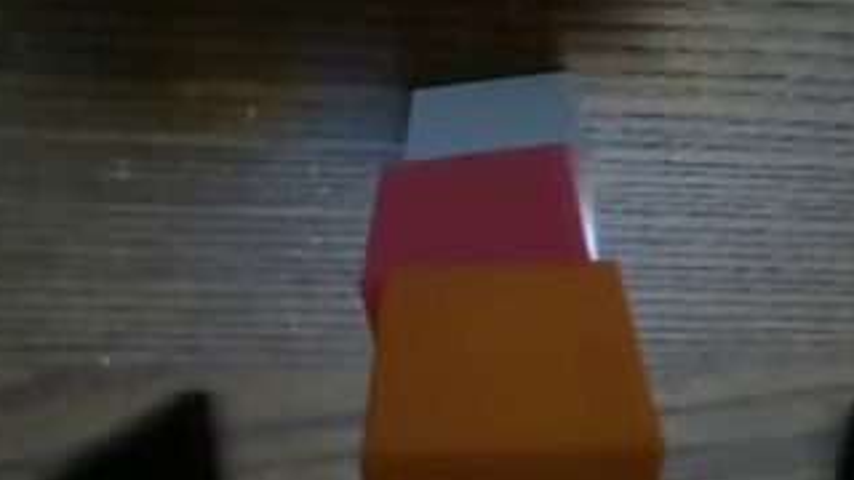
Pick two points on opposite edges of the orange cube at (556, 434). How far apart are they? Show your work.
Real size: about 2.6 cm
Edges: (366, 434), (660, 434)
Size in the image = 660 - 366 = 294 px
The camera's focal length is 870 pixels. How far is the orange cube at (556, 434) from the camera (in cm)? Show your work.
Depth = focal length * real size / size in the image = 870 * 2.6 / 294 = 7.7 cm
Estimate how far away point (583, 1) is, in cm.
13.7
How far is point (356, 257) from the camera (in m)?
0.156
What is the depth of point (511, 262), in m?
0.096
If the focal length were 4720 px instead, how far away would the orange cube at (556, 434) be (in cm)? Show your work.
Depth = focal length * real size / size in the image = 4720 * 2.6 / 294 = 41.7 cm
